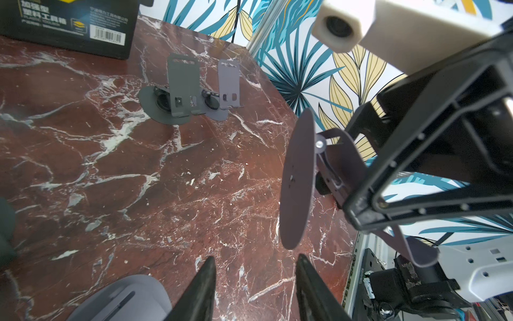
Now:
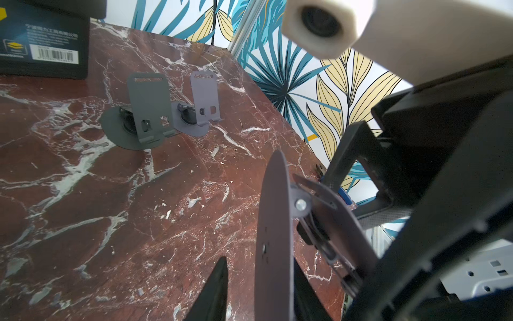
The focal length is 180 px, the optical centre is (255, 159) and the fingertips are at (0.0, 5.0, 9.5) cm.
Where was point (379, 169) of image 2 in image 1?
[379, 139]
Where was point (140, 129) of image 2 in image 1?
[173, 104]
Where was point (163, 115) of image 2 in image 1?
[193, 95]
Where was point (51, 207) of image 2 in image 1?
[100, 159]
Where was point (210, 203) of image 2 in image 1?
[227, 178]
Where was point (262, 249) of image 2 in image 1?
[290, 178]
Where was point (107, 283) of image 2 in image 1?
[143, 227]
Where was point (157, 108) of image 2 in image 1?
[188, 88]
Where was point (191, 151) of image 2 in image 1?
[212, 132]
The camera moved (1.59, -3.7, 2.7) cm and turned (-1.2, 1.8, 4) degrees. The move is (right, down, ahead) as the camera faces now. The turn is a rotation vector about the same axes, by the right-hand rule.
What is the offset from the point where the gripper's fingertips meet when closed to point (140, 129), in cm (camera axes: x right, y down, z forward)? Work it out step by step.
Match in image 1: (173, 104)
Lens distortion: small, but non-square pixels can throw off triangulation
Estimated depth ≈ 24.1 cm
Right of the camera ≈ -15.5 cm
Down from the camera ≈ -3.8 cm
From the fingertips = (right, down, depth) − fingertips = (-15.5, -3.8, 24.1) − (0.0, 5.0, 9.5) = (-15.5, -8.8, 14.6) cm
Is that point where the fingertips would close? no
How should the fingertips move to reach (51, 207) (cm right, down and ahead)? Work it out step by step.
Match in image 1: (100, 159)
Lens distortion: small, but non-square pixels can throw off triangulation
Estimated depth ≈ 18.4 cm
Right of the camera ≈ -21.0 cm
Down from the camera ≈ 4.6 cm
From the fingertips = (right, down, depth) − fingertips = (-21.0, 4.6, 18.4) − (0.0, 5.0, 9.5) = (-21.0, -0.4, 8.9) cm
Is that point where the fingertips would close? no
